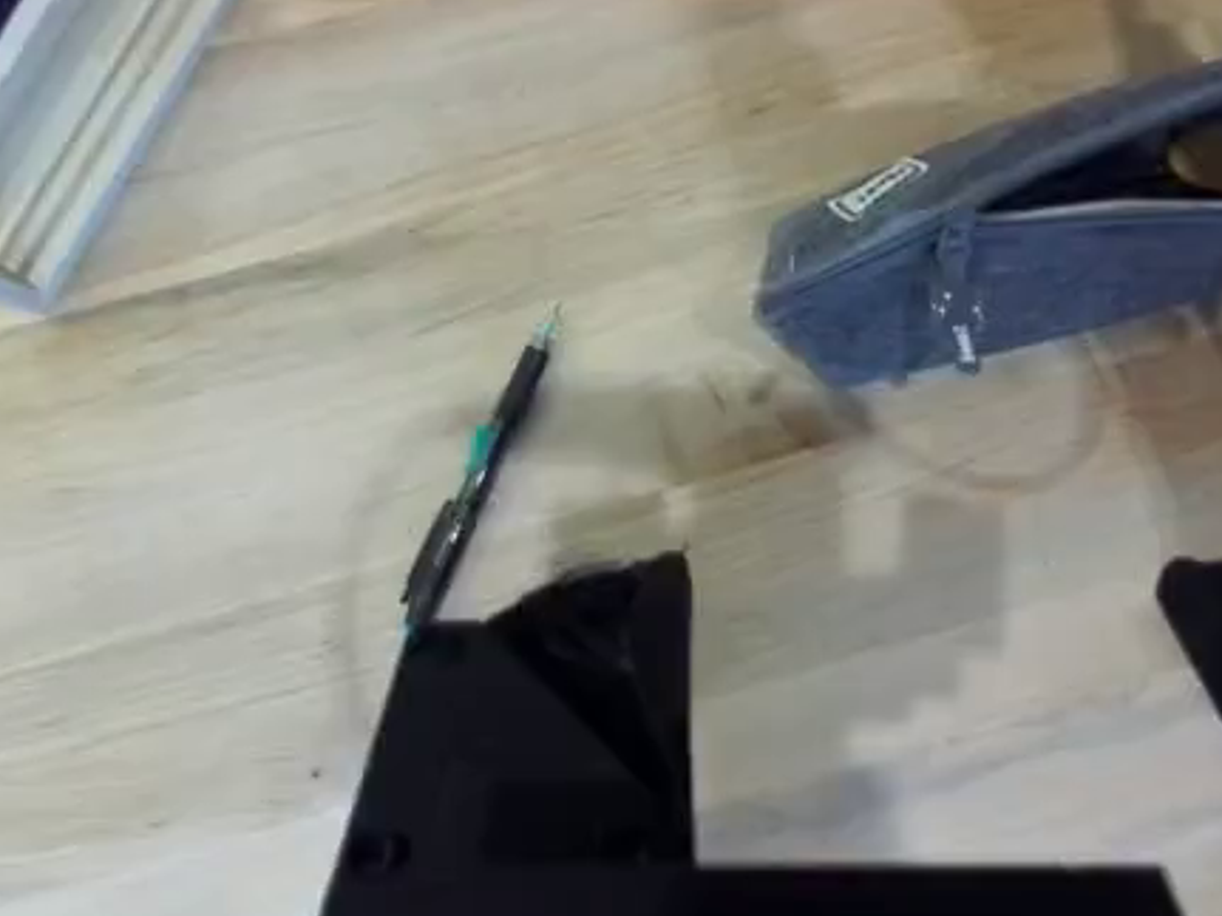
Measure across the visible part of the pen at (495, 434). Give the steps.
True size: about 15.1 cm
Endpoints: (403, 636), (554, 309)
Size in pixels = sqrt((554 - 403)^2 + (636 - 309)^2) = 360 px
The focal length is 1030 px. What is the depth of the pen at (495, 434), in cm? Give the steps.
Depth = focal length * true size / size in pixels = 1030 * 15.1 / 360 = 43.2 cm
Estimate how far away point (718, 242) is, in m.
0.443
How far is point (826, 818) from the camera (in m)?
0.445
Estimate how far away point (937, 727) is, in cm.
44.8
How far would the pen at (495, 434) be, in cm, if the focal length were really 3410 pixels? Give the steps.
Depth = focal length * true size / size in pixels = 3410 * 15.1 / 360 = 143.0 cm
